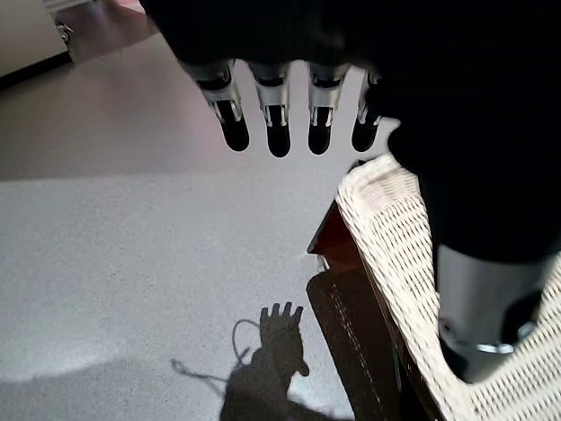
(1) For this image, is point x=112, y=302 less than 100 centimetres away from the camera?
Solution: yes
(2) For this image, is point x=365, y=171 less than 60 centimetres away from the camera?
Solution: yes
(3) For this image, is point x=228, y=265 less than 26 centimetres away from the camera?
Solution: no
